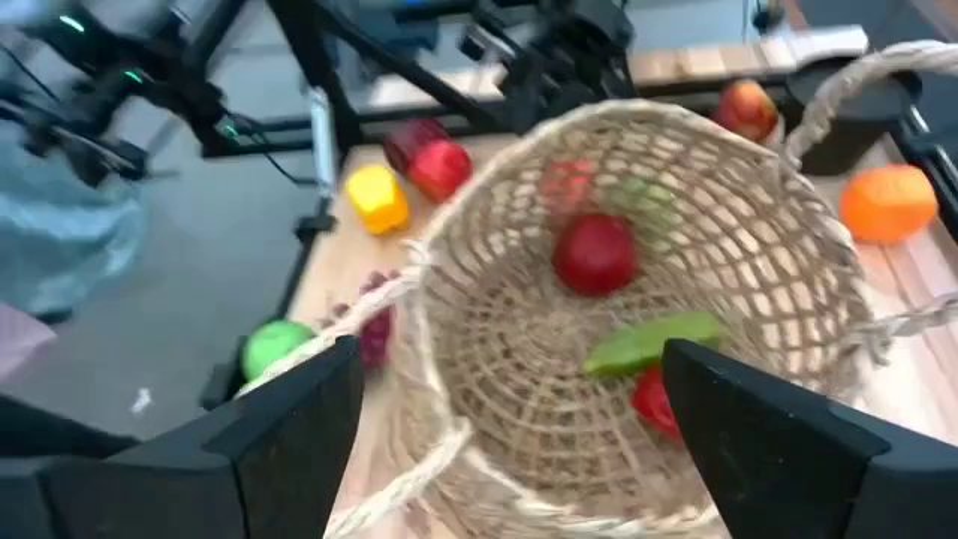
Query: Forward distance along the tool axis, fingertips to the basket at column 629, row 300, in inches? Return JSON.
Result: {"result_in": 14.5}
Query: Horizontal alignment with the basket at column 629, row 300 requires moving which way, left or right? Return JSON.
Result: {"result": "right"}
